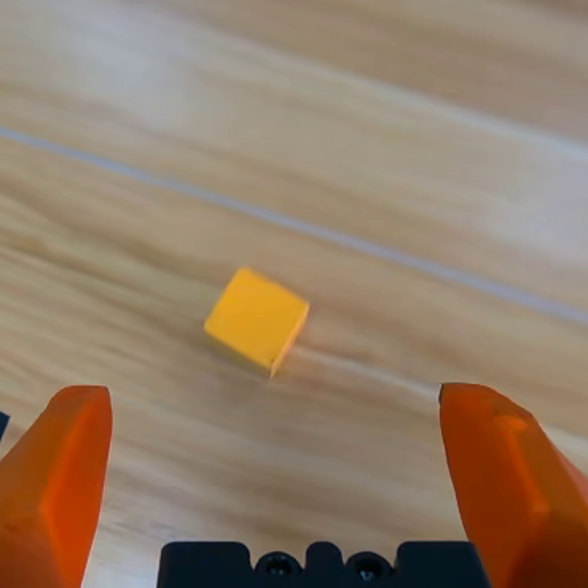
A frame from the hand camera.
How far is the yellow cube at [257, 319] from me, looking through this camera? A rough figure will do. I'd say 31 cm.
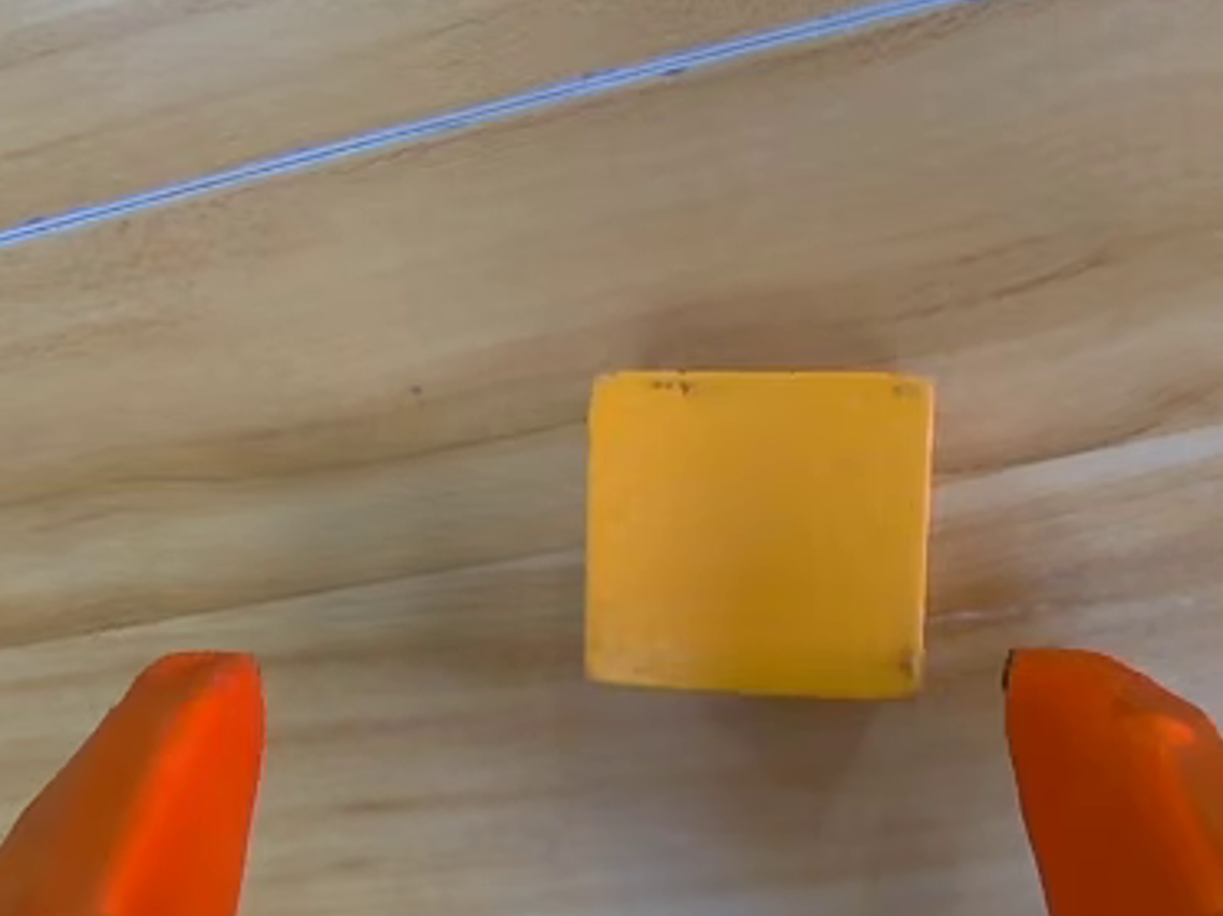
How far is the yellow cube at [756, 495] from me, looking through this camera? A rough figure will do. I'd say 15 cm.
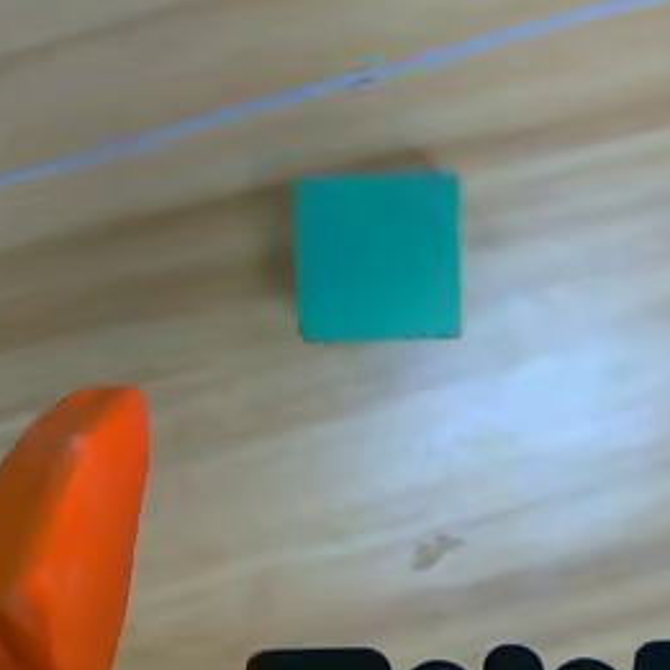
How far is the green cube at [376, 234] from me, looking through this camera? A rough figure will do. I'd say 24 cm.
